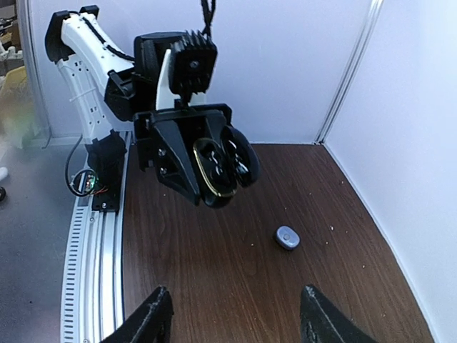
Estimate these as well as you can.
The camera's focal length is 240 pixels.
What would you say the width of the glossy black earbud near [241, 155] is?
about 19 mm
